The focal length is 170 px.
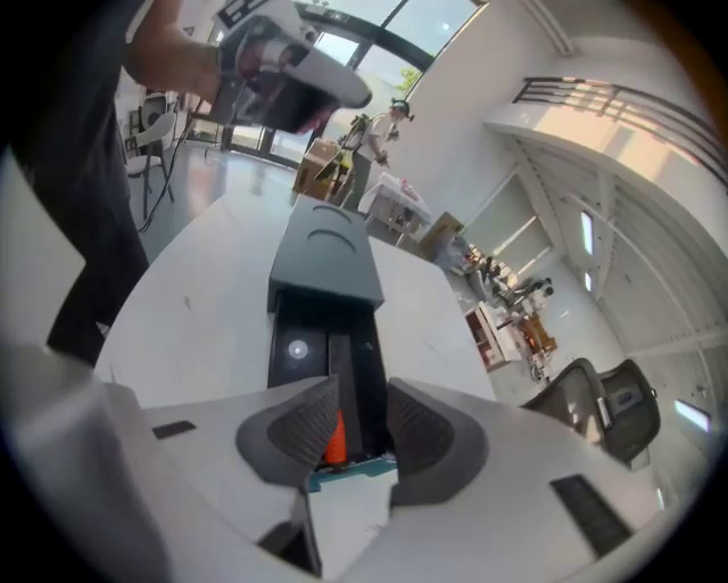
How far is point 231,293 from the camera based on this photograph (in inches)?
8.64

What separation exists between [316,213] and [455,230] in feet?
12.64

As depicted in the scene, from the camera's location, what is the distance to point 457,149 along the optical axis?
222.3 cm

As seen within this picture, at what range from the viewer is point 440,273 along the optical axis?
60.1 cm

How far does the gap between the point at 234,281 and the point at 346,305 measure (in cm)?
18.3

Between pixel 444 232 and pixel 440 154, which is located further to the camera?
pixel 444 232

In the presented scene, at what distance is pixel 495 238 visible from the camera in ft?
12.06

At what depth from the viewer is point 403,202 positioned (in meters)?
1.52

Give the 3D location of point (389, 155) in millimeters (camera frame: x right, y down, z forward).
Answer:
(366, -2224, 2356)

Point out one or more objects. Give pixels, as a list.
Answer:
- screwdriver [336, 441]

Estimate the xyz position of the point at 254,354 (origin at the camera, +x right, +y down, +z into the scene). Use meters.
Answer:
(-0.146, 0.082, 0.191)

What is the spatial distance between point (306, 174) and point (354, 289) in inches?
103.26

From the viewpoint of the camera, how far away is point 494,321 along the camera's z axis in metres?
1.46

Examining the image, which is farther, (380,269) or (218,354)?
(380,269)

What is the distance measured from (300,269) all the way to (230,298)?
0.403 feet

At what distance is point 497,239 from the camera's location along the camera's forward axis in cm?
369.6

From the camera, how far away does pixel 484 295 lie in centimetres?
406.6

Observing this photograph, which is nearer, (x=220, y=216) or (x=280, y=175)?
(x=220, y=216)
